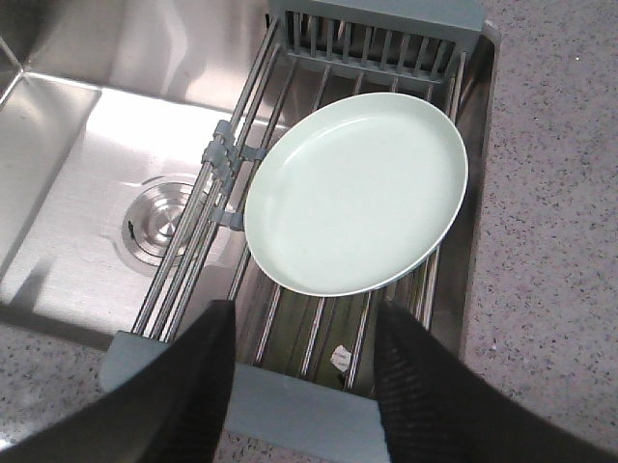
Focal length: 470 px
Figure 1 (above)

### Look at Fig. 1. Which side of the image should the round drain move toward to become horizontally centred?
Right

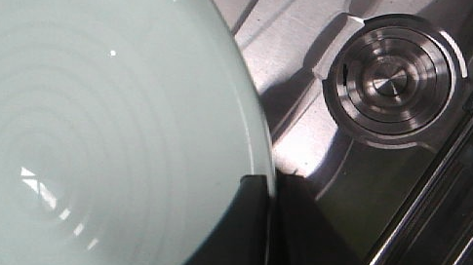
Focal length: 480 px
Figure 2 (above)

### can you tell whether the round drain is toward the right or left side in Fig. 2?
Right

